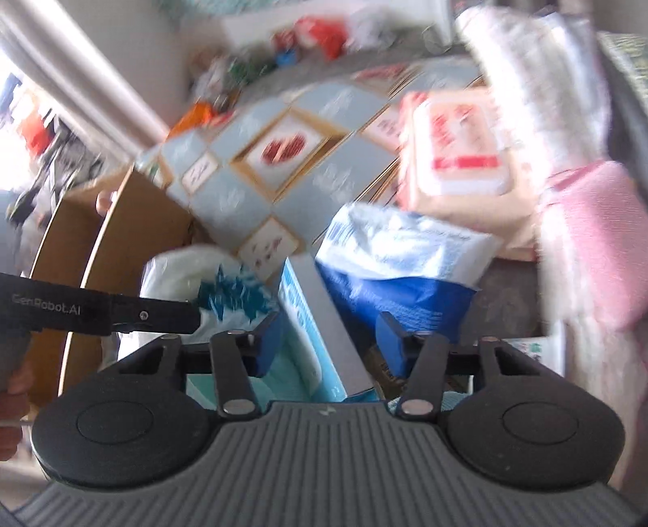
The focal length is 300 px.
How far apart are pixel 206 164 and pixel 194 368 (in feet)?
1.489

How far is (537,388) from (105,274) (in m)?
0.318

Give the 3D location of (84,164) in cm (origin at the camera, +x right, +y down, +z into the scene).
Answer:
(-180.8, -62.8, 158.3)

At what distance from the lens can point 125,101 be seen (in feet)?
4.062

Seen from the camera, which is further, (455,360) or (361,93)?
(361,93)

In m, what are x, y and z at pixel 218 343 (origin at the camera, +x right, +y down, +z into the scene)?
(-0.035, 0.029, 0.086)

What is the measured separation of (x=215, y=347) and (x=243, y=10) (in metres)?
1.832

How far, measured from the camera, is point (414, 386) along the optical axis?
0.065m

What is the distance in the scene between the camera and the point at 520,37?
0.831ft

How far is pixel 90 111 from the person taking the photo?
113.4 centimetres

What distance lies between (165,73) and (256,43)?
568 millimetres

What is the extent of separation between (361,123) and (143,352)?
390 millimetres

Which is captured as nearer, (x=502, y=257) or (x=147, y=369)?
(x=147, y=369)

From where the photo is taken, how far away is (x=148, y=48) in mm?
1151

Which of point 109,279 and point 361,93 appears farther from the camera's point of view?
point 361,93

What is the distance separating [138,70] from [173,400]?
1772mm

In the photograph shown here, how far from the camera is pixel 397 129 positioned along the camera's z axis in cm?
36.4

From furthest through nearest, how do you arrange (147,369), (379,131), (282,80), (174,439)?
(282,80), (379,131), (147,369), (174,439)

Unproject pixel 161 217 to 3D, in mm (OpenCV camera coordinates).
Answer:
(-189, -37, 298)

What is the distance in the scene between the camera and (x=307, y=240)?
337mm

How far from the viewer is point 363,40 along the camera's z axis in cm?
118.9

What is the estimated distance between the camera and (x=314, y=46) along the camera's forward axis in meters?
1.408

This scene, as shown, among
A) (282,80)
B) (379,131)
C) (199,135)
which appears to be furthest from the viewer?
(282,80)
